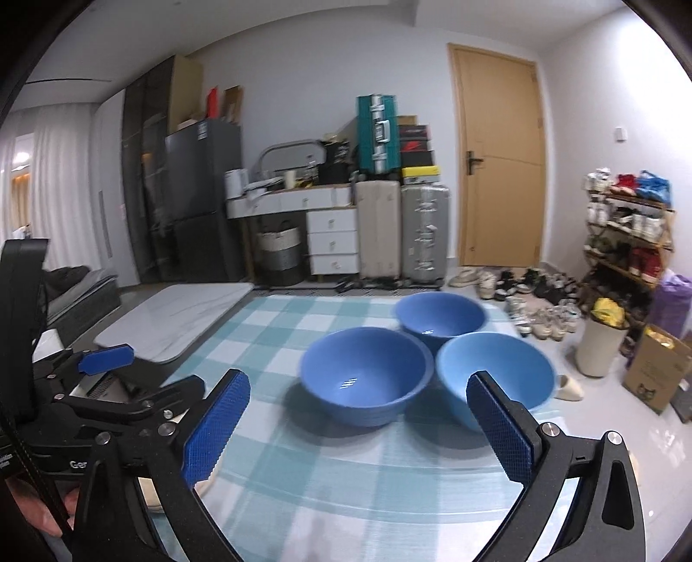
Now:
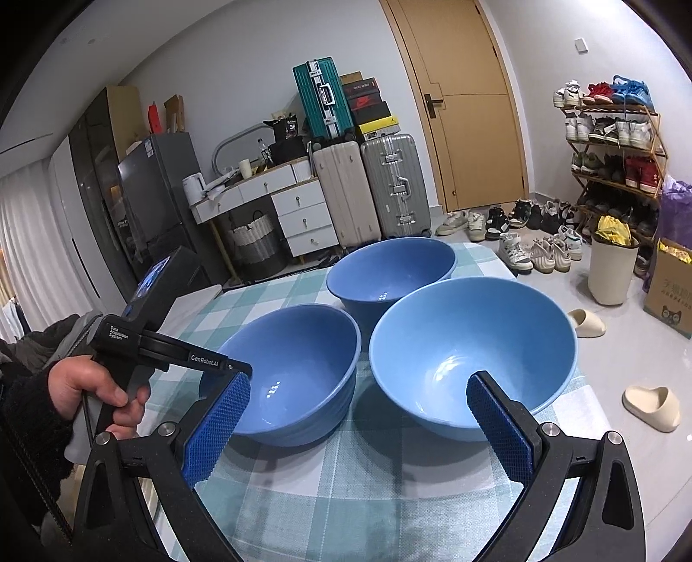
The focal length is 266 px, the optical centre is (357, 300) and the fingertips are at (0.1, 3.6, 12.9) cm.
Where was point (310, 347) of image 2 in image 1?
[379, 359]
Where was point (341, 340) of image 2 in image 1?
[410, 360]
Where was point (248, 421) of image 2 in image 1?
[329, 396]
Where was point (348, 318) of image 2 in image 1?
[418, 346]
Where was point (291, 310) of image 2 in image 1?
[370, 330]
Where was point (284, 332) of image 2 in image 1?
[361, 344]
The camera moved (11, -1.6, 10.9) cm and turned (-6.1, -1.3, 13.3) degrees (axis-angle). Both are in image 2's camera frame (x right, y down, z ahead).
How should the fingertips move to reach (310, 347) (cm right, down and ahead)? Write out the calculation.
In image 1: (379, 359)
Lens distortion: small
Without the rotation = (379, 359) rotated by (6.1, 1.3, -13.3) degrees = (394, 323)
Shift in x = 394 - 310 = 84 px
Pixels from centre = 394 - 357 = 37 px
Depth = (focal length · move right - pixels from centre · move ahead) / shift = (266 · 11 - 37 · 10.9) / 84 = (2926 - 403.3) / 84 = 2522.7 / 84 = 30.0 cm
Right of the camera ≈ -5.5 cm
Down from the camera ≈ 5.5 cm
Offset = (right, down, depth) - fingertips = (-5.5, 5.5, 30.0) - (0.1, 3.6, 12.9) = (-5.6, 1.9, 17.1) cm
Would the fingertips close on that exact spot? no
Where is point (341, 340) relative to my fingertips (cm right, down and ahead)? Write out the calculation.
In image 1: (410, 360)
Lens distortion: small
Without the rotation = (410, 360) rotated by (6.1, 1.3, -13.3) degrees = (424, 317)
Shift in x = 424 - 341 = 83 px
Pixels from centre = 424 - 357 = 67 px
Depth = (focal length · move right - pixels from centre · move ahead) / shift = (266 · 11 - 67 · 10.9) / 83 = (2926 - 730.3) / 83 = 2195.7 / 83 = 26.5 cm
Right of the camera = (x - centre x) · depth / focal length = (341 - 357) · 26.5 / 266 = -1.6 cm
Down from the camera = (y - centre y) · depth / focal length = (340 - 300) · 26.5 / 266 = 4.0 cm
Offset = (right, down, depth) - fingertips = (-1.6, 4.0, 26.5) - (0.1, 3.6, 12.9) = (-1.7, 0.4, 13.6) cm
Would the fingertips close on that exact spot? no
